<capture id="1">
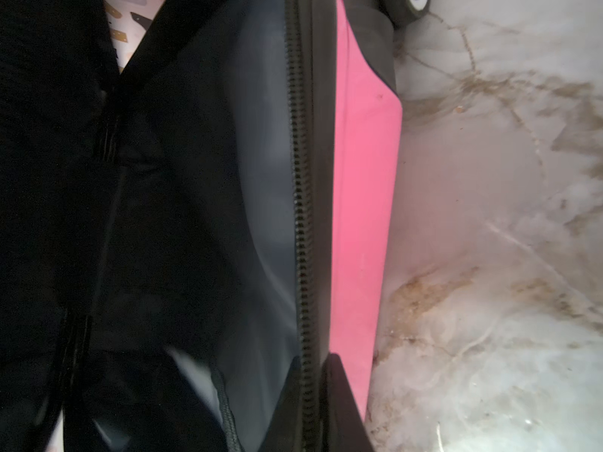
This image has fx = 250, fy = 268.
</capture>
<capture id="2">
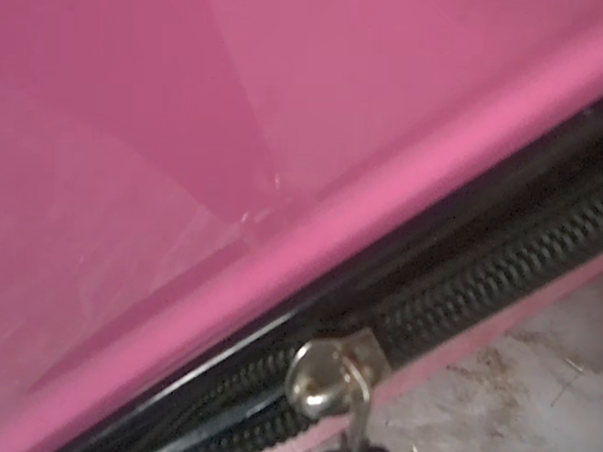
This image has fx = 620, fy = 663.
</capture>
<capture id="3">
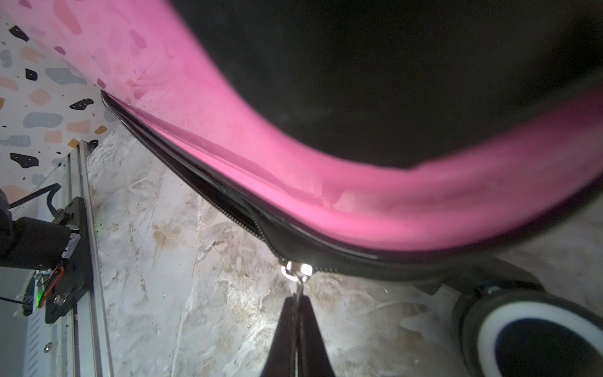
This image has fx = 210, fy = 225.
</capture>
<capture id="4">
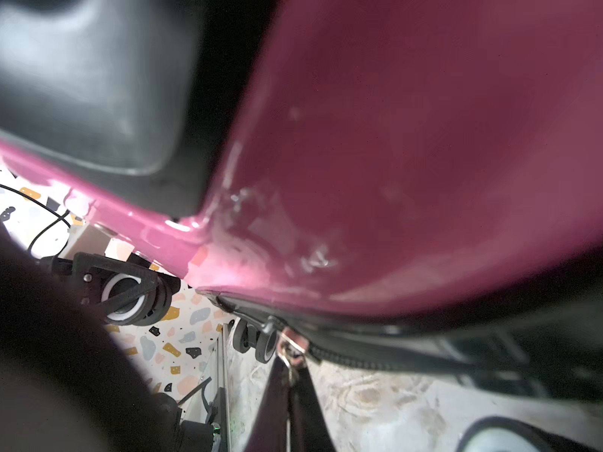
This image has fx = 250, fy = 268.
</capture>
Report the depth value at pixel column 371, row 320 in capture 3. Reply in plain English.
About 153mm from the camera.
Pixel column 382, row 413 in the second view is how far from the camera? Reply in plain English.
The depth is 200mm.
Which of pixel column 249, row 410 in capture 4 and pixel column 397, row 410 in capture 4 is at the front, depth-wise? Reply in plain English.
Pixel column 397, row 410 in capture 4, it seems.
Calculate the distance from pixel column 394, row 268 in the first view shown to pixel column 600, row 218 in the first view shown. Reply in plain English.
Around 99mm, point to point.
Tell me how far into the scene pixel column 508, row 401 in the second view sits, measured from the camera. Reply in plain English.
186mm.
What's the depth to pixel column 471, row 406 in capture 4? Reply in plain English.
About 146mm.
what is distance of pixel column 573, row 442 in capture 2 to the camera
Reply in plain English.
Close to 177mm.
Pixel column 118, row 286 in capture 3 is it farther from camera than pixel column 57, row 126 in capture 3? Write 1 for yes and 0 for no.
0
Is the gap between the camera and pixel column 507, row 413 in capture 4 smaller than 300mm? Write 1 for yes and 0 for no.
1
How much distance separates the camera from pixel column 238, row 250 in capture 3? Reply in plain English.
221mm from the camera.
